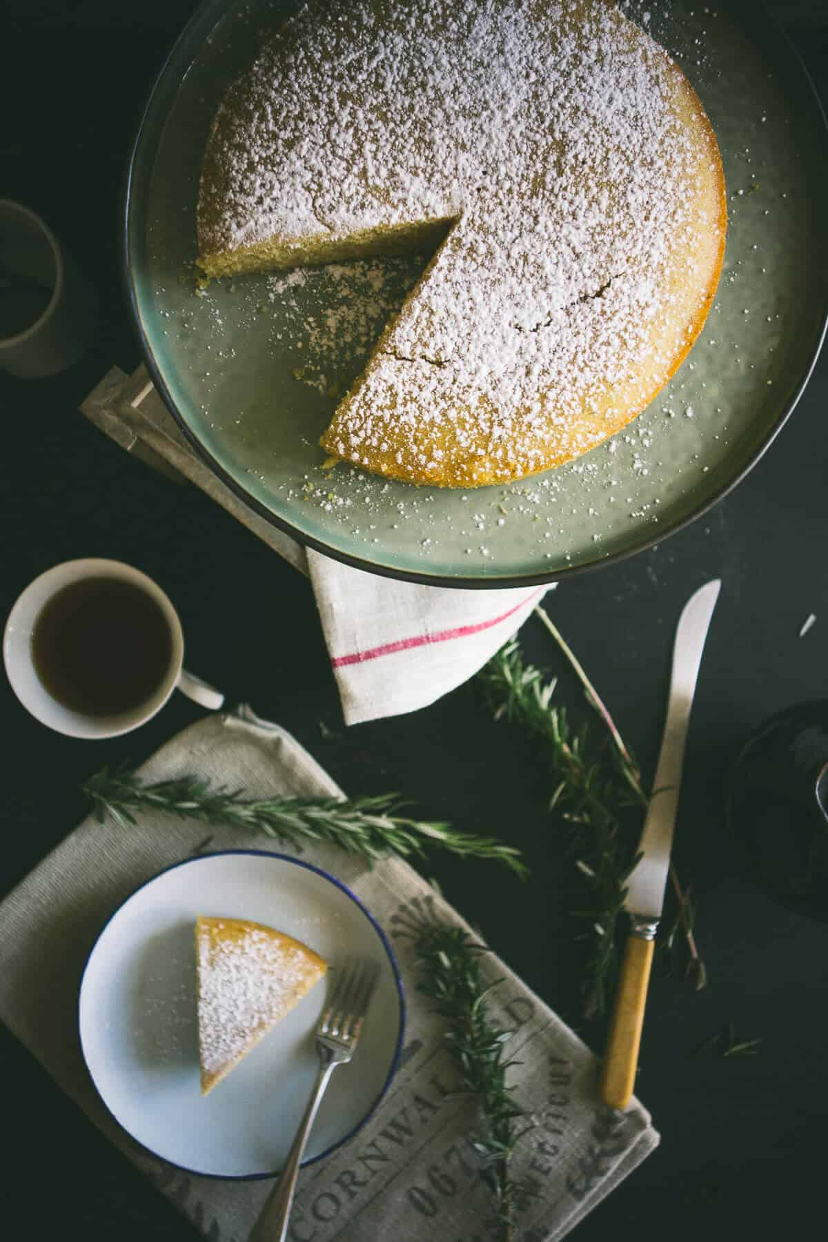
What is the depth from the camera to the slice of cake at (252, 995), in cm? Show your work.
Edge pixels: (205, 917), (205, 1094)
True size across the line of sight ~ 9.4 cm
Size in the image = 1094 - 917 = 177 px
Focal length ~ 1770 px
Depth = focal length * true size / size in the image = 1770 * 9.4 / 177 = 94.0 cm
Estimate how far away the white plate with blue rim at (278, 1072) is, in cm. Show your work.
Edge pixels: (241, 850), (241, 1180)
True size across the line of sight ~ 17.8 cm
Size in the image = 1180 - 850 = 330 px
Depth = focal length * true size / size in the image = 1770 * 17.8 / 330 = 95.5 cm
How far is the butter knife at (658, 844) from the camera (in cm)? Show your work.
Edge pixels: (698, 591), (608, 1107)
True size across the line of sight ~ 29.1 cm
Size in the image = sqrt((698 - 608)**2 + (1107 - 591)**2) = 524 px
Depth = focal length * true size / size in the image = 1770 * 29.1 / 524 = 98.3 cm
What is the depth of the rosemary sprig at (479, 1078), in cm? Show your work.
Edge pixels: (425, 926), (513, 1238)
True size across the line of sight ~ 17.7 cm
Size in the image = sqrt((513 - 425)**2 + (1238 - 926)**2) = 324 px
Depth = focal length * true size / size in the image = 1770 * 17.7 / 324 = 96.7 cm
